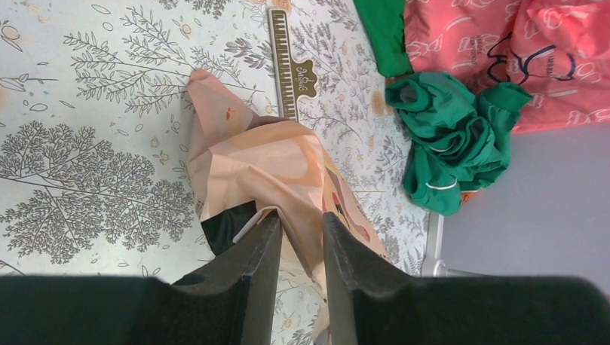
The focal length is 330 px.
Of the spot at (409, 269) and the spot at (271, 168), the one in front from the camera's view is the spot at (271, 168).
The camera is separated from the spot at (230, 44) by 30.8 cm.
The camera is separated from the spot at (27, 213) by 19.7 cm.
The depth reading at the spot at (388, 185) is 53.5 cm.
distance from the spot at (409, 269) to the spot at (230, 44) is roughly 48.8 cm
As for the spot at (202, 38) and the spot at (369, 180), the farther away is the spot at (369, 180).
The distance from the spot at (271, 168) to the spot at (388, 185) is 37.9 cm.
